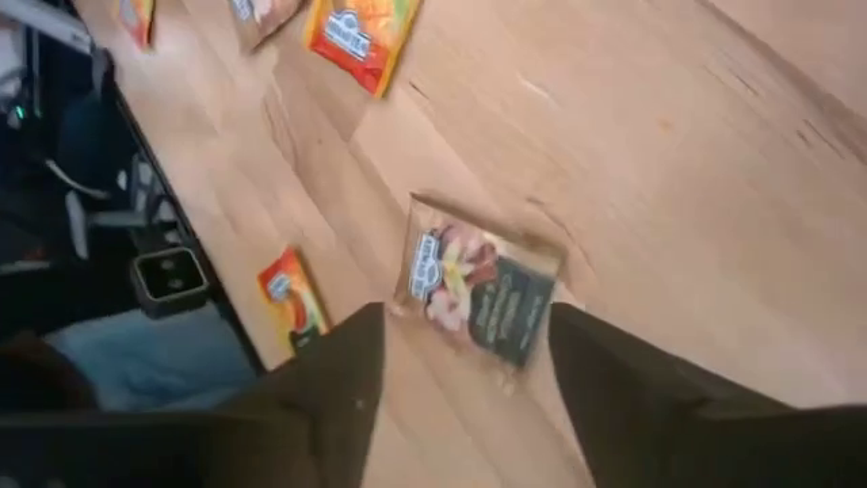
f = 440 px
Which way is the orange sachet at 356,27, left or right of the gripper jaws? Left
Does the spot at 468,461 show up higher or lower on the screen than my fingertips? Lower
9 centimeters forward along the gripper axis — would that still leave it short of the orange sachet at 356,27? Yes
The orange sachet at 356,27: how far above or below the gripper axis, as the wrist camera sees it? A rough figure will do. 8 centimeters up
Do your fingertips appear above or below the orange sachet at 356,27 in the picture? Below
